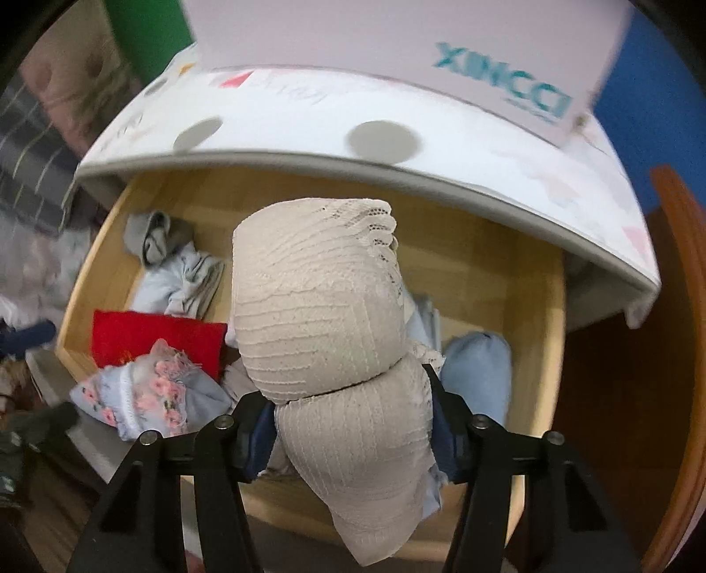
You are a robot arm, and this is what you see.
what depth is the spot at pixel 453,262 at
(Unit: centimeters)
23.5 centimeters
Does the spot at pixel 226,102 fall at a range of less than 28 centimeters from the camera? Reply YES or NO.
YES
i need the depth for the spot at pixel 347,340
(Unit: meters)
0.080 meters
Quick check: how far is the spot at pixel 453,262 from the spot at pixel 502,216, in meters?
0.145 meters
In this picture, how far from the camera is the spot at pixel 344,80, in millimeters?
125 millimeters
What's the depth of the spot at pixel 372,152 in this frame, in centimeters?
10.1 centimeters
